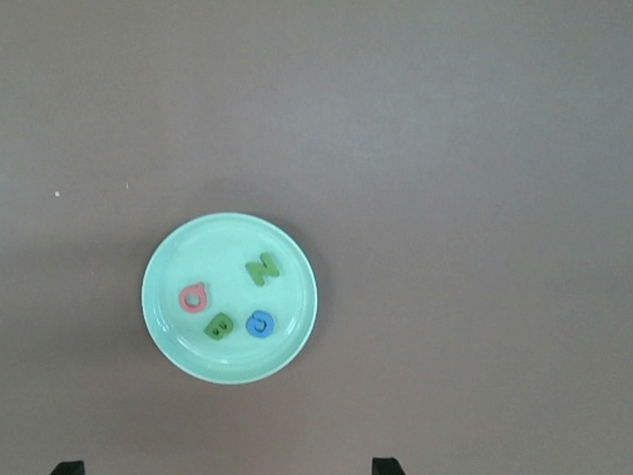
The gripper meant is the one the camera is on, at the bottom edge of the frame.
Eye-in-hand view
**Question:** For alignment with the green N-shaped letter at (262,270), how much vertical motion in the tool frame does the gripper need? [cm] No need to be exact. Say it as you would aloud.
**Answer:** up: four centimetres

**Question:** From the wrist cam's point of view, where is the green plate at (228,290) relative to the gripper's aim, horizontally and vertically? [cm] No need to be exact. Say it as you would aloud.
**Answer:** left: two centimetres; up: one centimetre

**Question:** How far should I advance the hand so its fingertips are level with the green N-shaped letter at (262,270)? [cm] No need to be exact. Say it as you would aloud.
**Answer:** forty centimetres

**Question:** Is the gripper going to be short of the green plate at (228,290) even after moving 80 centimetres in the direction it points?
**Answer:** nope

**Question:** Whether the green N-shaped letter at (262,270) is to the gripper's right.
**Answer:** yep

